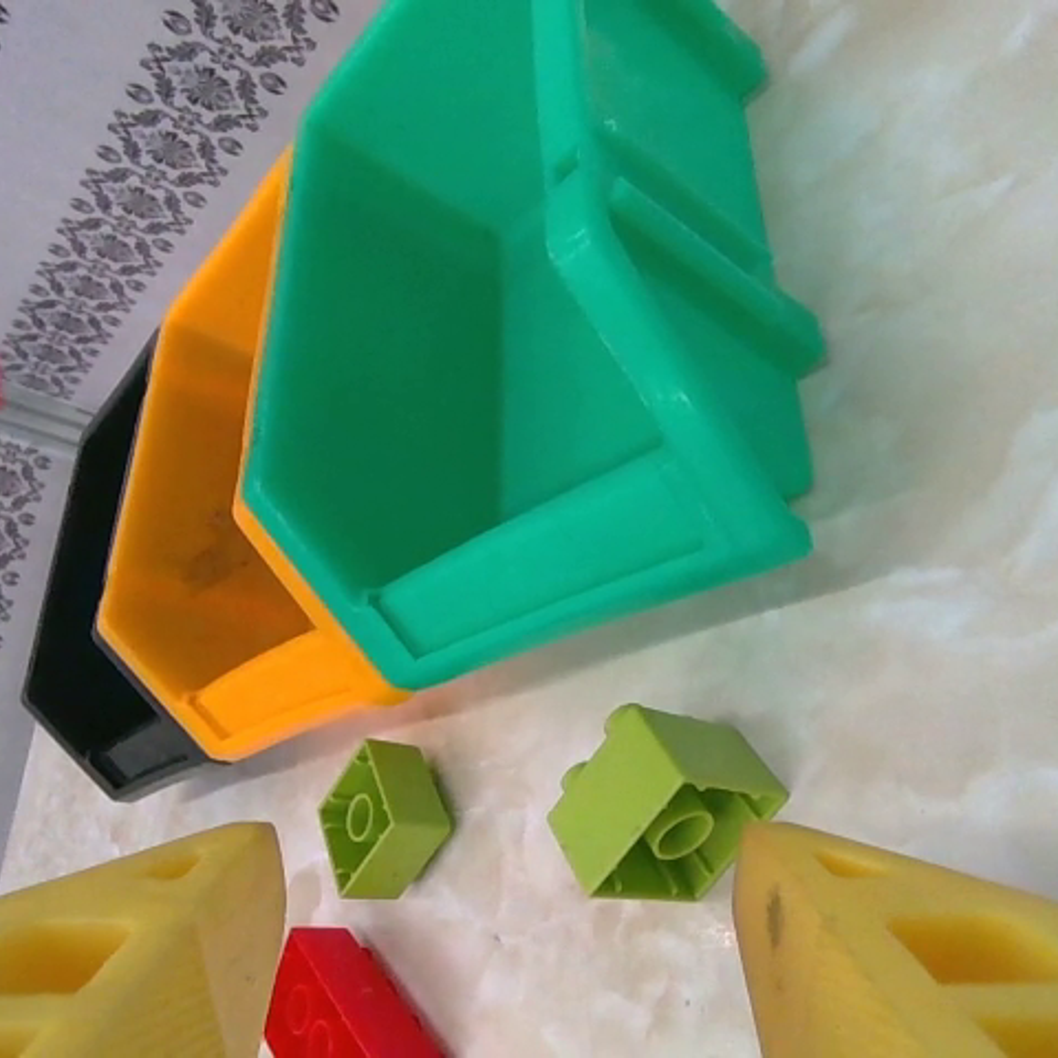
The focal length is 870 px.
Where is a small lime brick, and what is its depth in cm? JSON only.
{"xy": [649, 816], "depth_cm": 15.4}
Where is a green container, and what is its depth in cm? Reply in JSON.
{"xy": [527, 435], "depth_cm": 26.4}
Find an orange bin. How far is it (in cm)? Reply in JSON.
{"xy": [267, 684], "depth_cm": 27.1}
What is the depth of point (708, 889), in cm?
17.6
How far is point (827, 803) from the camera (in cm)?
16.2
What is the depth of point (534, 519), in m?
0.179
